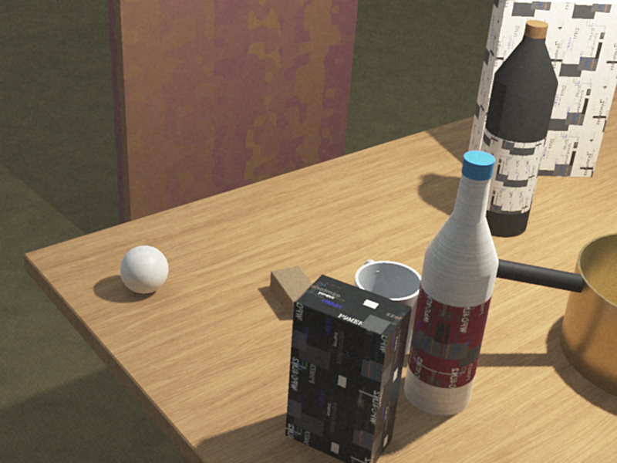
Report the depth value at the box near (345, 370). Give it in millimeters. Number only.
868
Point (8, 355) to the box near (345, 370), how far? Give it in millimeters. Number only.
1327
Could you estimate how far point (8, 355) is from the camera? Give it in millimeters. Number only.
1986
